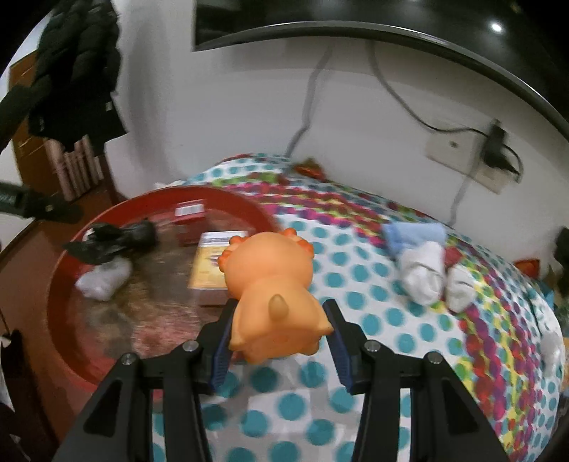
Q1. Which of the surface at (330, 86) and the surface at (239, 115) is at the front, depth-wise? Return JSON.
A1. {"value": "surface at (330, 86)"}

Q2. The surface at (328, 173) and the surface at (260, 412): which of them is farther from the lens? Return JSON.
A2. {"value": "surface at (328, 173)"}

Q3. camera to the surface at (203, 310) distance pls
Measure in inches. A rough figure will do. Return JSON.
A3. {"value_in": 8}

